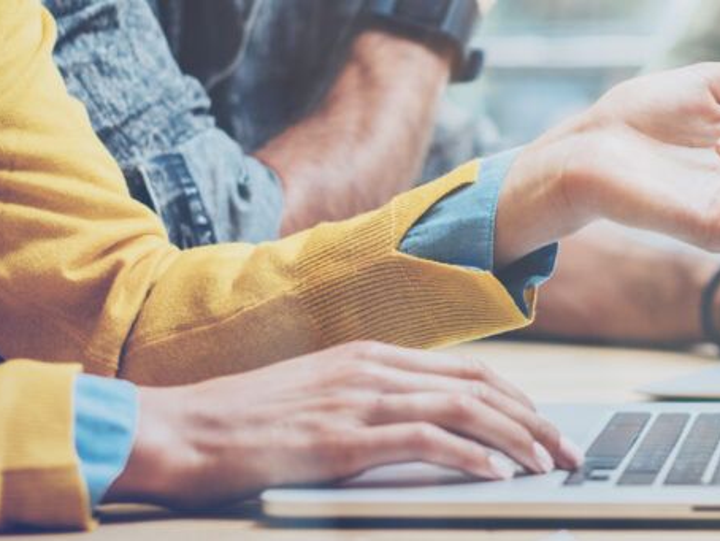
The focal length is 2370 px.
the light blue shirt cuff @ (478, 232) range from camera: 122.4 centimeters.
